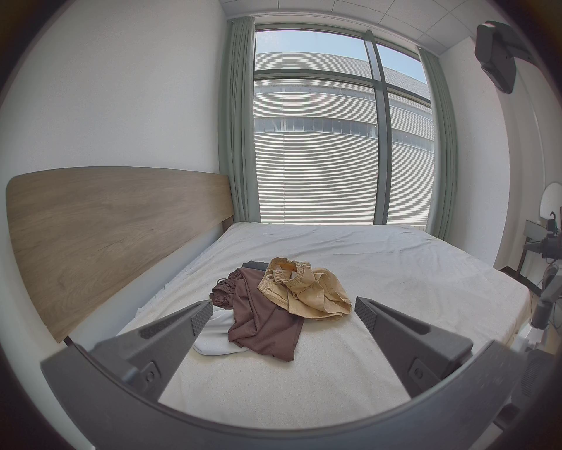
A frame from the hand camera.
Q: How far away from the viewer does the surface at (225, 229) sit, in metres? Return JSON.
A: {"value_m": 1.372}
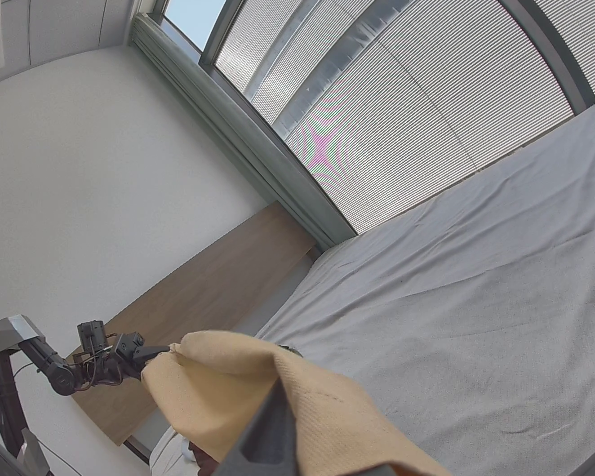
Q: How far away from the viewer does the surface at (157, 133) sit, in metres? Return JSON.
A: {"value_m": 1.316}
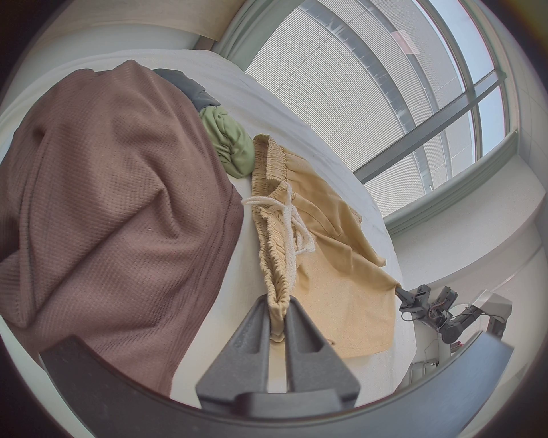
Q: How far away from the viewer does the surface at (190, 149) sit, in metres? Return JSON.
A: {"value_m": 0.139}
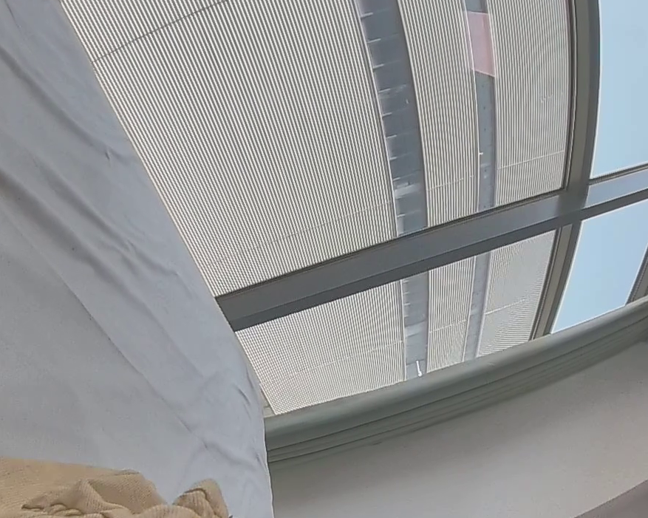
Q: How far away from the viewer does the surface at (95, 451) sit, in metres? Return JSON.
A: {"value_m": 0.364}
